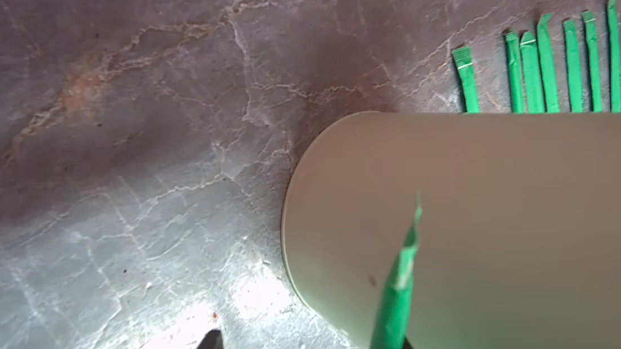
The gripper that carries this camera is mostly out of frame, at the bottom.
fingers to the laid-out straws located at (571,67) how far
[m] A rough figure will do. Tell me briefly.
0.32 meters.
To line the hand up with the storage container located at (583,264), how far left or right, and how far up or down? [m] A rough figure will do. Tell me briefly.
About 0.06 meters to the right and 0.03 meters up.
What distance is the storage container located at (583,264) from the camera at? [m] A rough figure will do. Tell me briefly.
Looks like 0.08 meters.
